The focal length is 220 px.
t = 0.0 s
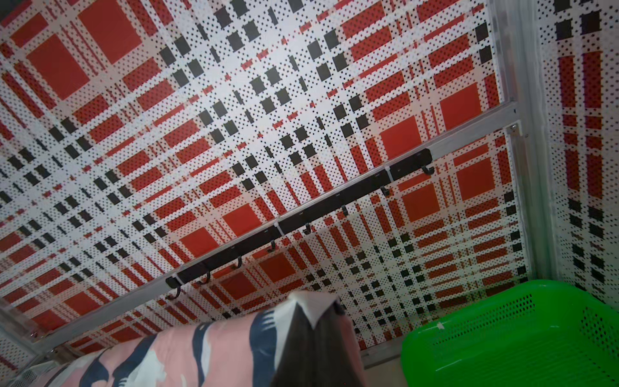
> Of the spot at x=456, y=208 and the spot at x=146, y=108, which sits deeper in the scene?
Probably the spot at x=456, y=208.
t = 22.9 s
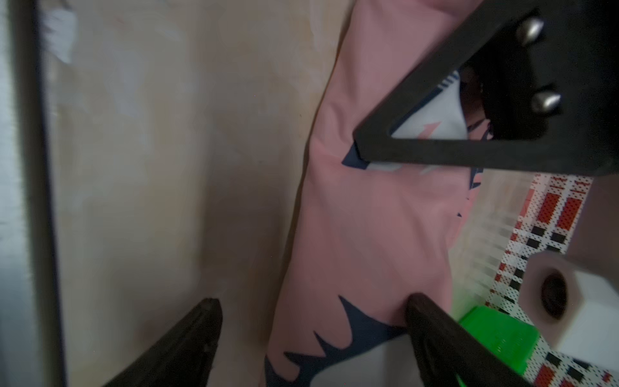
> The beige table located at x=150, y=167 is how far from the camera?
It's 9.0 cm away.
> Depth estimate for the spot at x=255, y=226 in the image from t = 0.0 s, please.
It's roughly 47.8 cm from the lens.
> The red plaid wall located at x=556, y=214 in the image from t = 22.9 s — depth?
I'd estimate 50.1 cm.
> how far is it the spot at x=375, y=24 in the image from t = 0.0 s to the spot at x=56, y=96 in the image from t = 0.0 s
54.3 cm or so.
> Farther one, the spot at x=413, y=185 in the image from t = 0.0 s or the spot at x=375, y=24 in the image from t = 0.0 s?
The spot at x=413, y=185 in the image from t = 0.0 s.
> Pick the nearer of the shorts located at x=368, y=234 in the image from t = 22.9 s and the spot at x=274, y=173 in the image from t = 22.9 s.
It looks like the shorts located at x=368, y=234 in the image from t = 22.9 s is nearer.
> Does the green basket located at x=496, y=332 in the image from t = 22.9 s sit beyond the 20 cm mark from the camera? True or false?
True
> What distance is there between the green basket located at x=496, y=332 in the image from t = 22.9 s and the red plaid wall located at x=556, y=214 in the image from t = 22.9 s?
~30.8 cm
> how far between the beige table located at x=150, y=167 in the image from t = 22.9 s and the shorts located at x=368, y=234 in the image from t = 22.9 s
Around 9.8 cm, point to point.
